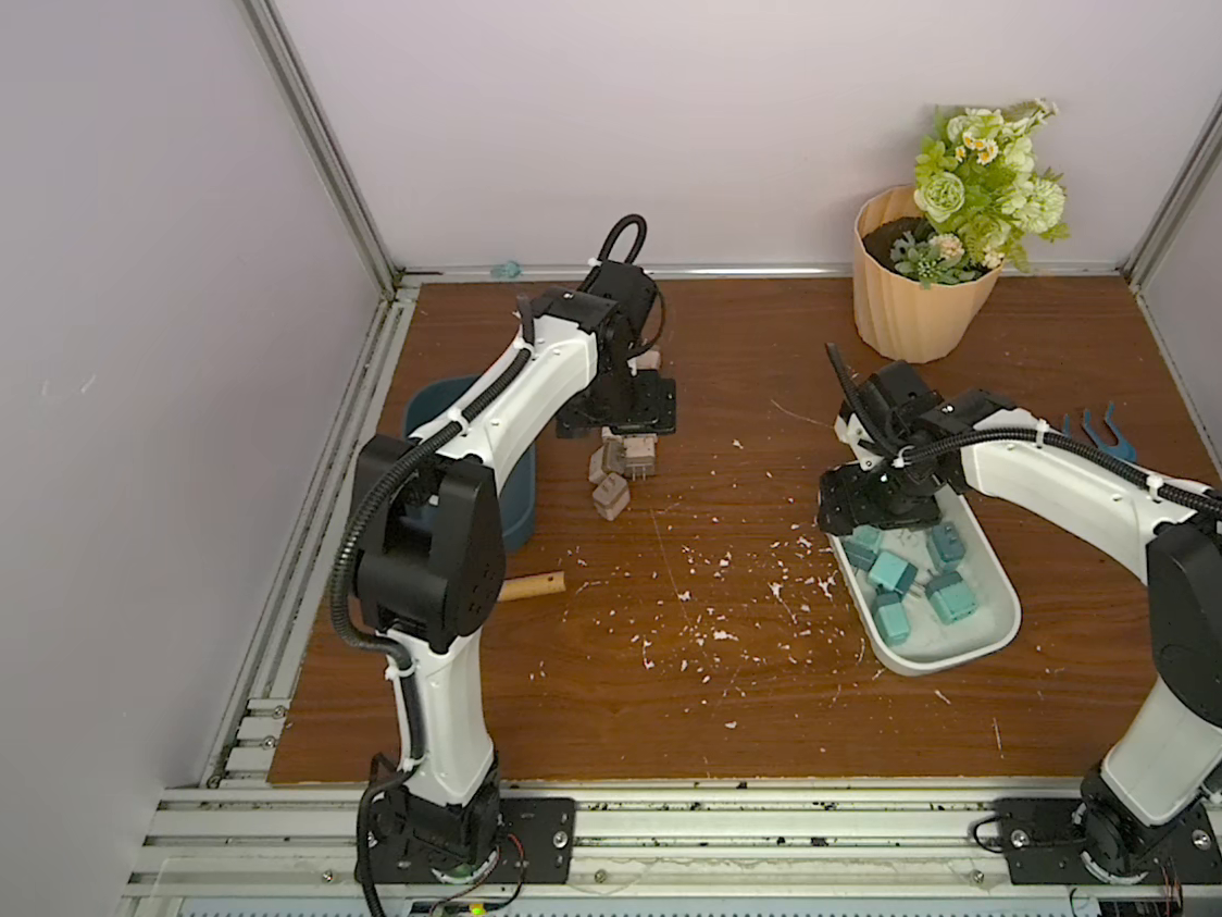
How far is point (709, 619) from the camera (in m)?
0.89
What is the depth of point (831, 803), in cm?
78.3
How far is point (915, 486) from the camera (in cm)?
74.8
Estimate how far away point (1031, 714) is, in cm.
82.4
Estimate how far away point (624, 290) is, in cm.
77.1
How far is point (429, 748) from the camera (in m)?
0.60
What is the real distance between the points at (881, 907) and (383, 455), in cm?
61.5
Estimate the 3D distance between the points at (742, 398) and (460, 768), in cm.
57.9
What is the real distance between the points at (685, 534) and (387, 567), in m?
0.47
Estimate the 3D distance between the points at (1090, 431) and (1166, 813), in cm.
51.9
